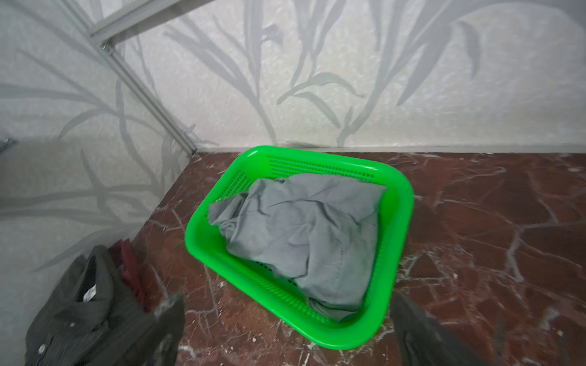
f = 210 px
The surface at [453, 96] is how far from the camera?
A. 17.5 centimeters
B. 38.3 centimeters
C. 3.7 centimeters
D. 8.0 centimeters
B. 38.3 centimeters
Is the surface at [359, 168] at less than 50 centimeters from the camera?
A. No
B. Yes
B. Yes
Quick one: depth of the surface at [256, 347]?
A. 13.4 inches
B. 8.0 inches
A. 13.4 inches
